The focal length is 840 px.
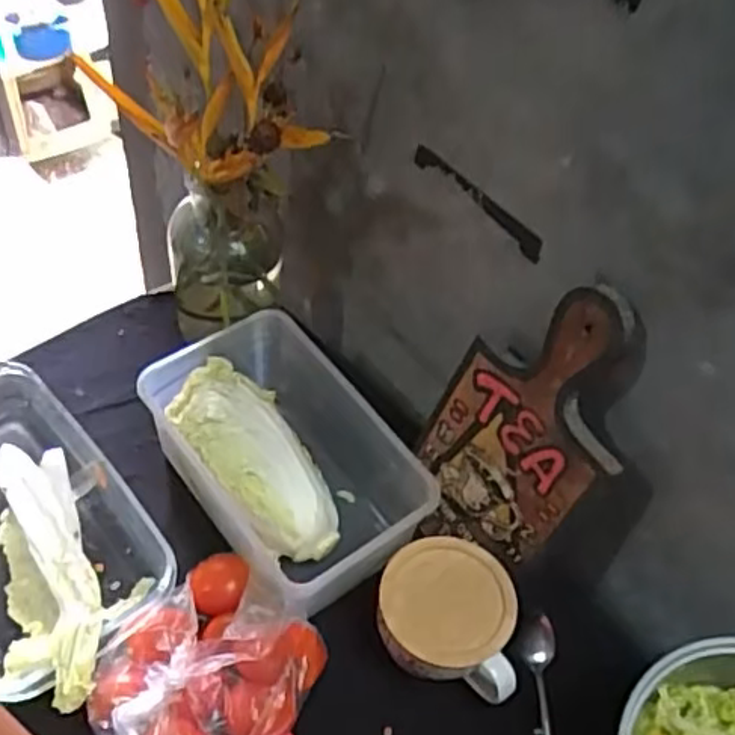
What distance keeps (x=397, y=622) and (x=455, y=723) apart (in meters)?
0.099

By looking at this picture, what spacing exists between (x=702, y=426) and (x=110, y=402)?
0.511 m

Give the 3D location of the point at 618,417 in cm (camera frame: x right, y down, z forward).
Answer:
(17.2, 3.6, 60.2)

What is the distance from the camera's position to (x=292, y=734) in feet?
2.017

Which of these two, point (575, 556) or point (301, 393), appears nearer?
point (575, 556)

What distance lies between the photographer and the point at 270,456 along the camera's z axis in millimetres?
683

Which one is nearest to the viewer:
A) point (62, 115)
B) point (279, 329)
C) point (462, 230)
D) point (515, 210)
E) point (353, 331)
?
point (515, 210)

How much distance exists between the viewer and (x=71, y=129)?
252.1 cm

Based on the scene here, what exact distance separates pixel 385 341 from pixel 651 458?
1.029 ft

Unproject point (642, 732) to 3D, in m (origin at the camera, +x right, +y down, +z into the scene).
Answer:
(0.175, 0.235, 0.545)

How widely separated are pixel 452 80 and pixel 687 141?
19.5 centimetres

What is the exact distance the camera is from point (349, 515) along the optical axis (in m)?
0.757

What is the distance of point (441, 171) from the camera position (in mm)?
639

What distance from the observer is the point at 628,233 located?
52.7 cm

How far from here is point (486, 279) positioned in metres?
0.682

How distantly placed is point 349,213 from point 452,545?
12.10 inches

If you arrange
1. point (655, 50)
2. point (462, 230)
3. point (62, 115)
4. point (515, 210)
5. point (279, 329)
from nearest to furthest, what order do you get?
point (655, 50) → point (515, 210) → point (462, 230) → point (279, 329) → point (62, 115)

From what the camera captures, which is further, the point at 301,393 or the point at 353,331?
the point at 353,331

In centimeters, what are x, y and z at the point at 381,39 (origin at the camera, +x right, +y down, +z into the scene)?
(0.8, -23.9, 63.5)

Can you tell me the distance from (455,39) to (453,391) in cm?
25.2

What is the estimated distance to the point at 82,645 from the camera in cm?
59.1

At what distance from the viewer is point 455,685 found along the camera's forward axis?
0.657 meters

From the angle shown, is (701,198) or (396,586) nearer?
(701,198)
